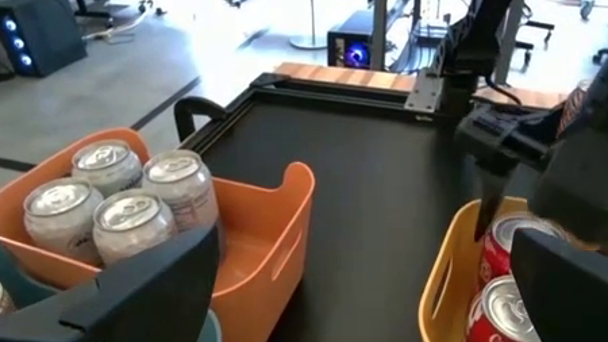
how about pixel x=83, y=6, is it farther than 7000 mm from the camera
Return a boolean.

false

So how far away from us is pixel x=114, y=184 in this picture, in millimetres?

471

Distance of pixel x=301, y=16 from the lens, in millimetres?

4070

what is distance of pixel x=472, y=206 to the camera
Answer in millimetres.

368

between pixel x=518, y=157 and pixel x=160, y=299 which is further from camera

pixel x=518, y=157

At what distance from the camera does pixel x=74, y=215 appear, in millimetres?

415

